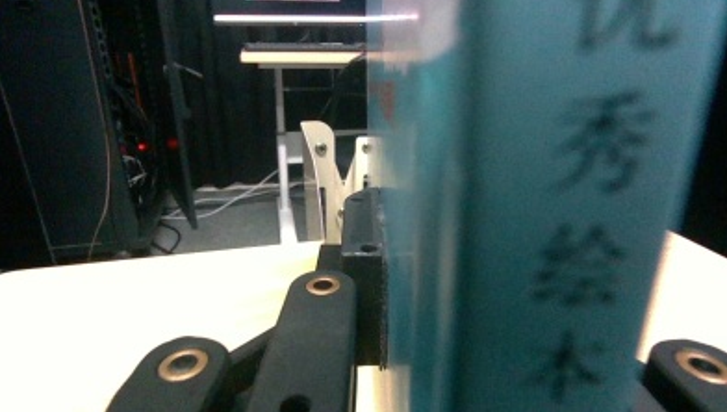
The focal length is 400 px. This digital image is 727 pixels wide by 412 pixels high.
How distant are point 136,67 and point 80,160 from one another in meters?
0.662

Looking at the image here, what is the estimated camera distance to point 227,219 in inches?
72.88

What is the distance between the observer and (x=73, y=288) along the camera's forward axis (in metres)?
0.390

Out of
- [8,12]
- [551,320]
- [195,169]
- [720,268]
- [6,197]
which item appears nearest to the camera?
[551,320]

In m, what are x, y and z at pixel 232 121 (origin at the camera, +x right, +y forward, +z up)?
(-0.635, 1.954, 0.410)

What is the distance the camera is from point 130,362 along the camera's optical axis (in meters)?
0.307

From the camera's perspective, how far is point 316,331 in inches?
2.68

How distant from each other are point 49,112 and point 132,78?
62.5 cm

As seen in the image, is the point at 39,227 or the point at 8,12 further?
the point at 39,227

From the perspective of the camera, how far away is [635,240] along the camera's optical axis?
0.040 metres

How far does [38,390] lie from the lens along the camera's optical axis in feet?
0.923

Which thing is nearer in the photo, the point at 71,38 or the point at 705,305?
the point at 705,305

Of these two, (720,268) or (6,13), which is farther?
(6,13)

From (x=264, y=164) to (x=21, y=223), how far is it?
102.5 cm

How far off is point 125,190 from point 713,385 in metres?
1.511

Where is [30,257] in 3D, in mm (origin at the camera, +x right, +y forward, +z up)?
(-1091, 1301, -167)

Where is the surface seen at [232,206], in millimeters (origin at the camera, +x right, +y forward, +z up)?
(-645, 1982, -5)

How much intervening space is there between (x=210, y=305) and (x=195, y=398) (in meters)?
0.342

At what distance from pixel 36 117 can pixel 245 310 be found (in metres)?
1.201

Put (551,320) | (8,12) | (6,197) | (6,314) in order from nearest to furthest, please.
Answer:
(551,320)
(6,314)
(8,12)
(6,197)

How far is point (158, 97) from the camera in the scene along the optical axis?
1.619 metres

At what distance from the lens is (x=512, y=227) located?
0.040 metres

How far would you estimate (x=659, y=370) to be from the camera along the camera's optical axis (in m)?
0.065
